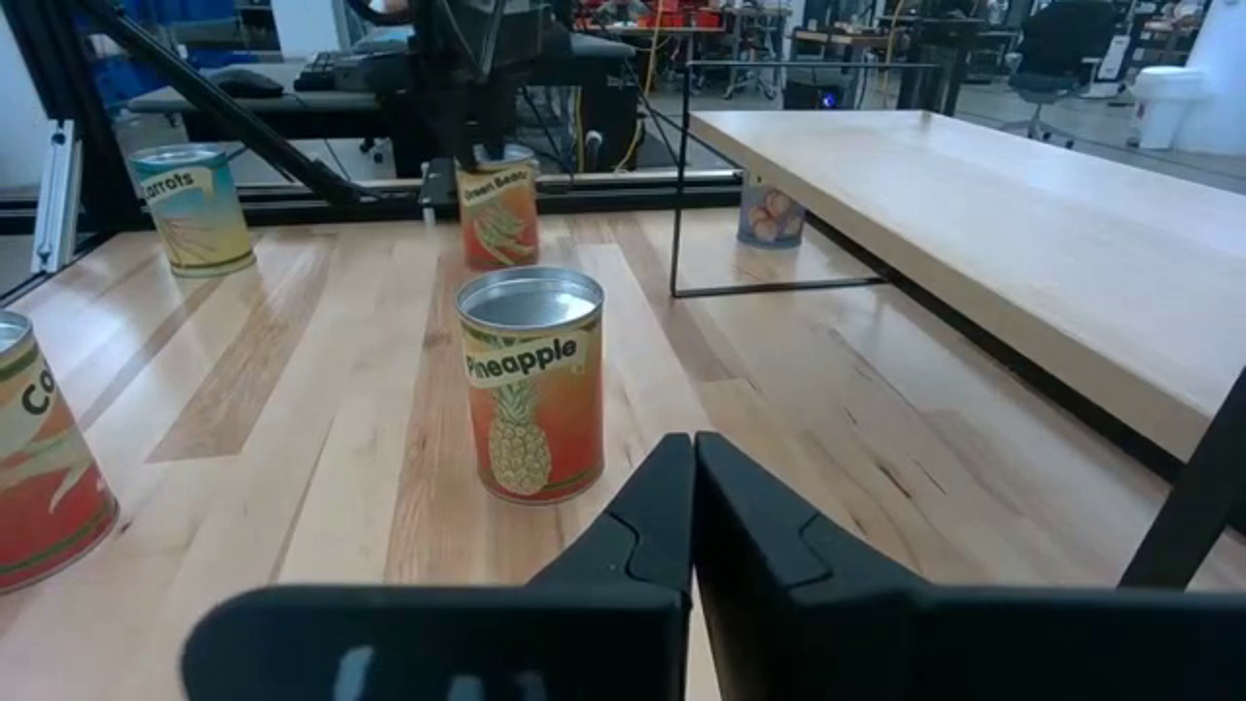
Input: Depth to the bluish-yellow can at 183,172, please.
Options: 52.1cm | 18.3cm | 30.8cm
Output: 52.1cm
Input: Give me the longest visible dimension of the bluish-yellow can at 183,172.
Options: 23.8cm | 11.2cm
Output: 11.2cm
